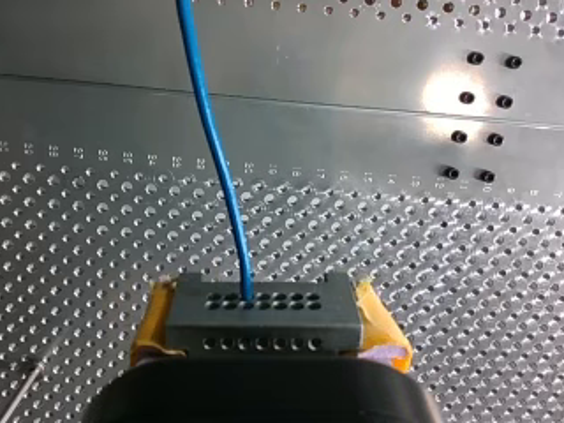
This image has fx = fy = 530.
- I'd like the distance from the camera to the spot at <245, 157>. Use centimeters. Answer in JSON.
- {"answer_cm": 43.6}
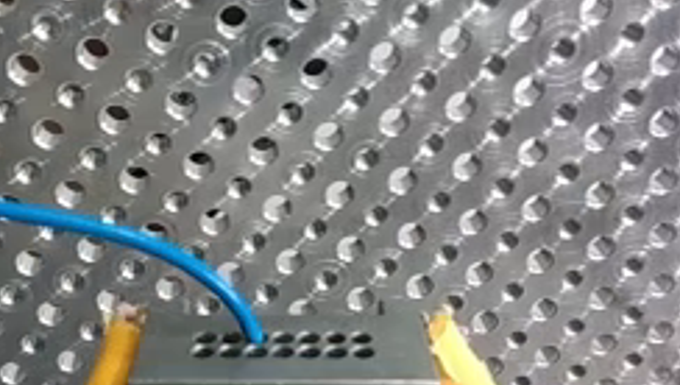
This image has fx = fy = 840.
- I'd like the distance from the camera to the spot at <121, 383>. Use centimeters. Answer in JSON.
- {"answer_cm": 11.5}
